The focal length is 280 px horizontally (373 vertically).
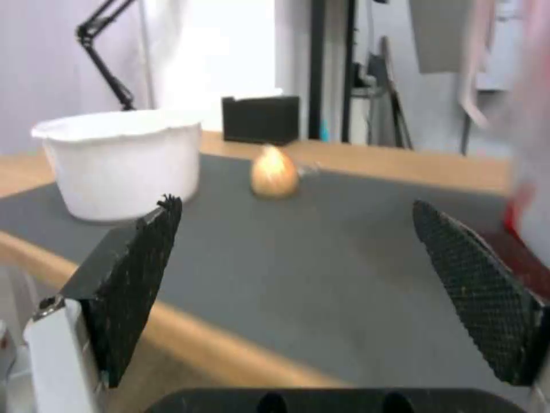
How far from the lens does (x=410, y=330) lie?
241 millimetres

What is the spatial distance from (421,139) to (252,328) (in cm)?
303.6

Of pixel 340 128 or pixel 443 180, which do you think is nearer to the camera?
pixel 443 180

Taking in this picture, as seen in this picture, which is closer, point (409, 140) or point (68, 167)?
point (68, 167)

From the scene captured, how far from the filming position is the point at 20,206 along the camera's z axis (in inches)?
18.85

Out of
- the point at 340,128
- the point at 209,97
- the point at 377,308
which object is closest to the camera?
the point at 377,308

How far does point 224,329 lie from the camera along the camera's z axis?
248 millimetres

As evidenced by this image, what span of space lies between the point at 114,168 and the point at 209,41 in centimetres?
68.7

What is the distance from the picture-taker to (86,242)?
14.66 inches

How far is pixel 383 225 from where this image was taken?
0.392 m

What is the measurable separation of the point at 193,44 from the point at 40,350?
1.044m

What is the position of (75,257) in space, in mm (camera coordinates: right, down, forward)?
(-254, 48, 343)

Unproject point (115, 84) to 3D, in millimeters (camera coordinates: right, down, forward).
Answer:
(-549, -311, 926)

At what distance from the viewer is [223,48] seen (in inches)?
36.32

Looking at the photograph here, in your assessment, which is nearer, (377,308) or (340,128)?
(377,308)

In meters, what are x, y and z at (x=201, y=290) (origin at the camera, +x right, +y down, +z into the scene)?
(-0.079, 0.066, 0.290)

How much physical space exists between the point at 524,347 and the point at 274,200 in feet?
1.326

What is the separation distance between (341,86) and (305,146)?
25.84 inches

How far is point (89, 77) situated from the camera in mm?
1121

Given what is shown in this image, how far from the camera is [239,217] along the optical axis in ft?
1.392

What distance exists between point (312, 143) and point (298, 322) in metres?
0.604

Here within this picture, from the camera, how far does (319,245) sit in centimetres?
35.4

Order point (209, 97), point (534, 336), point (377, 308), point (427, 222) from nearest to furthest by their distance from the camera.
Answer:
1. point (534, 336)
2. point (427, 222)
3. point (377, 308)
4. point (209, 97)
